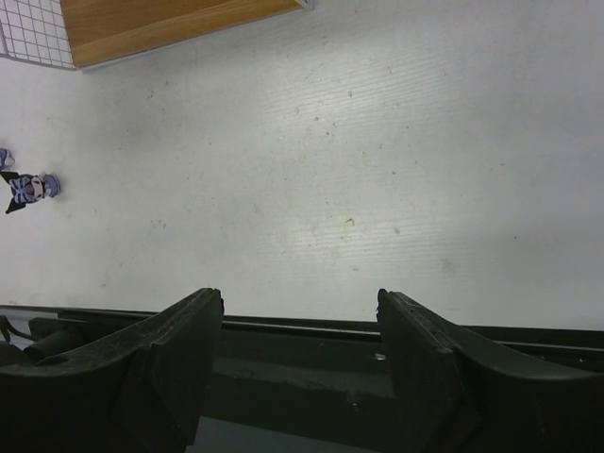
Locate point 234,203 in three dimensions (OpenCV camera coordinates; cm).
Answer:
(-7.1, -2.4, 40.3)

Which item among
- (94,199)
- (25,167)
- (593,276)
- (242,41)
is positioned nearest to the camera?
(593,276)

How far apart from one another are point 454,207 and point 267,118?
0.194m

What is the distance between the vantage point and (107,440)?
0.209ft

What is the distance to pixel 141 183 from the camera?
1.463 ft

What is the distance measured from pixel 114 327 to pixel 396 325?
50.8 cm

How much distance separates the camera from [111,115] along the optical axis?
0.438 m

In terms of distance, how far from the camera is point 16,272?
1.910ft

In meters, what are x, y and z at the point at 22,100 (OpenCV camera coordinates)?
(-0.370, -0.166, 0.489)

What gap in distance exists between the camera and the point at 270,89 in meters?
0.359

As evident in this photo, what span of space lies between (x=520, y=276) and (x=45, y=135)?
57.7 centimetres

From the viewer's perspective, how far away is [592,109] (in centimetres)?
26.9

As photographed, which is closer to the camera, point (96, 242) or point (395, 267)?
point (395, 267)

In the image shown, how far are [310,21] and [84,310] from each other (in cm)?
49.8

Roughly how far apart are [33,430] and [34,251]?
0.621 m

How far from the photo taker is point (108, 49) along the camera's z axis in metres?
0.402

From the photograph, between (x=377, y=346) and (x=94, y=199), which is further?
(x=94, y=199)

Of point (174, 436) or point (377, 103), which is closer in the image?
point (174, 436)

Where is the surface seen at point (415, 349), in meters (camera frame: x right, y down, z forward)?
(0.030, 0.032, 0.096)

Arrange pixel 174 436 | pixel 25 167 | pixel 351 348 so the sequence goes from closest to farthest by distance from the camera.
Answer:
pixel 174 436, pixel 351 348, pixel 25 167

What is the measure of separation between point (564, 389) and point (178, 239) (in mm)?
437

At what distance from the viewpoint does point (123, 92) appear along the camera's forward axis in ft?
1.393

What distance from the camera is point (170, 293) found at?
0.470 meters
